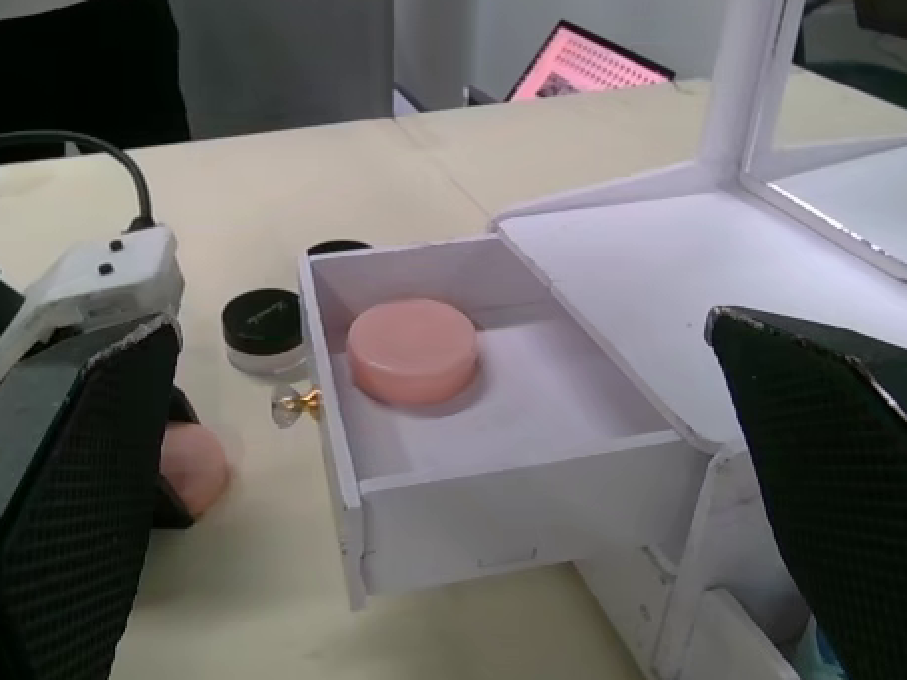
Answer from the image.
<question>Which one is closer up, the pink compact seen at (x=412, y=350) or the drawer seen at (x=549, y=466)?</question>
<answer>the drawer</answer>
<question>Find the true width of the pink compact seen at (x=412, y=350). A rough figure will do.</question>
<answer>5 centimetres</answer>
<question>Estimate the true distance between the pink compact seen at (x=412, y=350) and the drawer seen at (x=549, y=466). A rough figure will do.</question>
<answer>10 centimetres</answer>
